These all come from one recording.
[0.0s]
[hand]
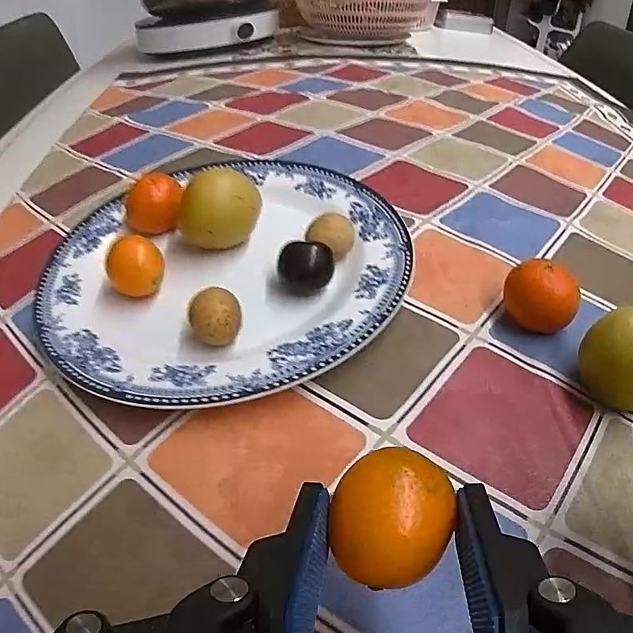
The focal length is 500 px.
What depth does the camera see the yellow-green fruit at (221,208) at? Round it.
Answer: 10 inches.
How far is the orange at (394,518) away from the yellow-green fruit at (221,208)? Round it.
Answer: 8 inches.
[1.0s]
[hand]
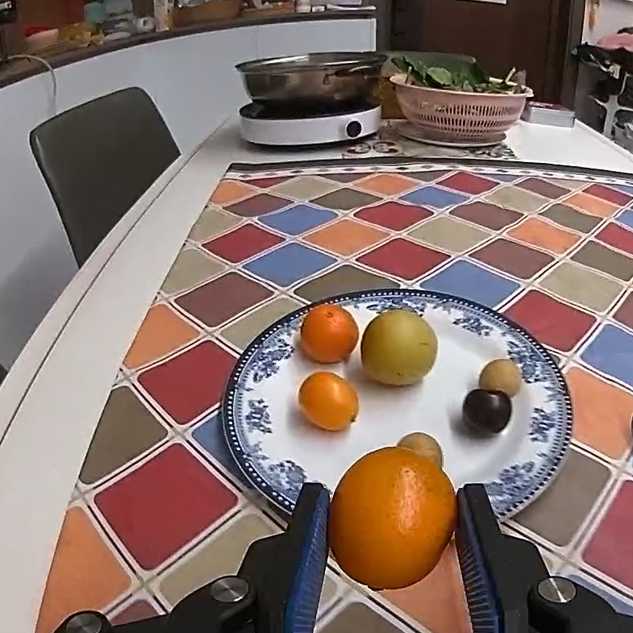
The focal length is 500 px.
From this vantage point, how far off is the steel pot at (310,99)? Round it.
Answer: 28 inches.
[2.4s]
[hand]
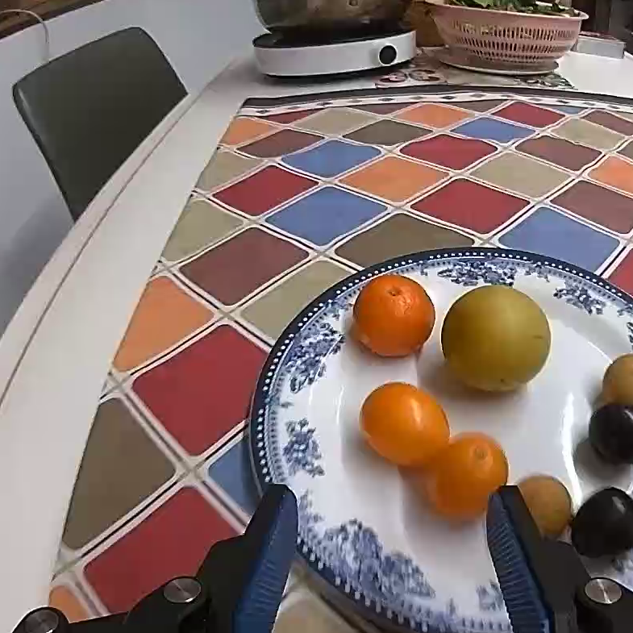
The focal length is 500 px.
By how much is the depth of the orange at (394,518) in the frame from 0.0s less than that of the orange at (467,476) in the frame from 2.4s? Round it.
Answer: 3 inches.
